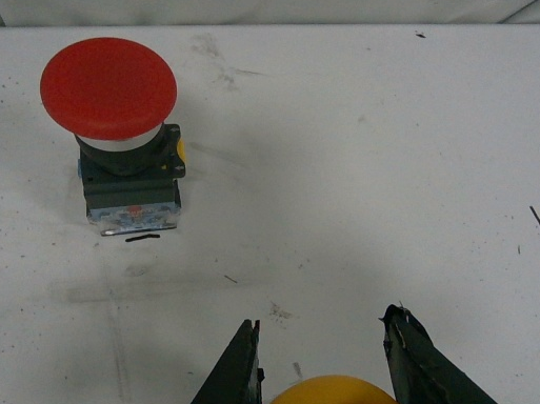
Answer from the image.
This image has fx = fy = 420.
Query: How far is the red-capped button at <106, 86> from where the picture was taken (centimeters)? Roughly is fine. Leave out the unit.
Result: 12
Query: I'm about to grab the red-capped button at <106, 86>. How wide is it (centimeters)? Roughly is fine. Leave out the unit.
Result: 4
